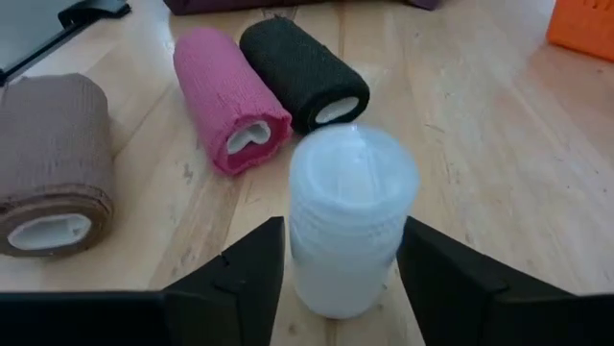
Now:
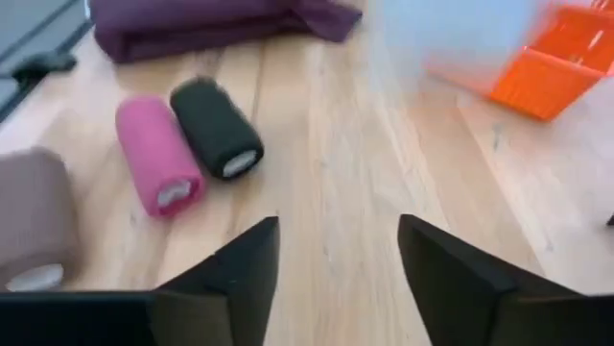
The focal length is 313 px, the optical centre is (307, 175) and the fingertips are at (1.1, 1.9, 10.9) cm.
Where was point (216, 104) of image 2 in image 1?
[302, 39]
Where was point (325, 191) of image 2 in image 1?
[451, 164]
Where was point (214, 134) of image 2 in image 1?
[302, 72]
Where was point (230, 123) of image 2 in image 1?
[323, 60]
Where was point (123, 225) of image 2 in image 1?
[175, 178]
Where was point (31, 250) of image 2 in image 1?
[46, 187]
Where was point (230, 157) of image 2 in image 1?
[324, 103]
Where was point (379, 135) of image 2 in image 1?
[507, 101]
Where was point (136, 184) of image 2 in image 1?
[197, 125]
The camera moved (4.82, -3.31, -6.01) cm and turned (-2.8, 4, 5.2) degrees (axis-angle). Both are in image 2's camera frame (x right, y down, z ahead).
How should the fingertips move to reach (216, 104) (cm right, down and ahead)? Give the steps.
Match in image 1: (302, 39)
Lens distortion: small
With the camera's turn undone = (302, 39) rotated by (2.8, -4, -5.2) degrees = (266, 22)
Shift in y = 22 - 104 = -82 px
Pixels from centre = 22 - 175 = -153 px
Depth = (focal length · move down - pixels from centre · move ahead) / shift = (313 · (-3.31) - (-153) · (-6.01)) / (-82) = (-1036.03 - 919.53) / (-82) = -1955.56 / (-82) = 23.8 cm
Right of the camera = (x - centre x) · depth / focal length = (216 - 307) · 23.8 / 313 = -6.9 cm
Down from the camera = (y - centre y) · depth / focal length = (104 - 175) · 23.8 / 313 = -5.4 cm
Offset = (right, down, depth) - fingertips = (-6.9, -5.4, 23.8) - (1.1, 1.9, 10.9) = (-8.0, -7.3, 12.9) cm
Between the fingers? no
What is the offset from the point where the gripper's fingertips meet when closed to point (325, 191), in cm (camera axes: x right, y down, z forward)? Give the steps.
Match in image 1: (451, 164)
Lens distortion: small
With the camera's turn undone = (451, 164) rotated by (2.8, -4, -5.2) degrees = (424, 137)
Shift in x = 424 - 325 = 99 px
Pixels from centre = 424 - 307 = 117 px
Depth = (focal length · move right - pixels from centre · move ahead) / shift = (313 · 4.82 - 117 · (-6.01)) / 99 = (1508.66 - (-703.17)) / 99 = 2211.83 / 99 = 22.3 cm
Right of the camera = (x - centre x) · depth / focal length = (325 - 307) · 22.3 / 313 = 1.3 cm
Down from the camera = (y - centre y) · depth / focal length = (191 - 175) · 22.3 / 313 = 1.1 cm
Offset = (right, down, depth) - fingertips = (1.3, 1.1, 22.3) - (1.1, 1.9, 10.9) = (0.2, -0.8, 11.4) cm
Between the fingers? no
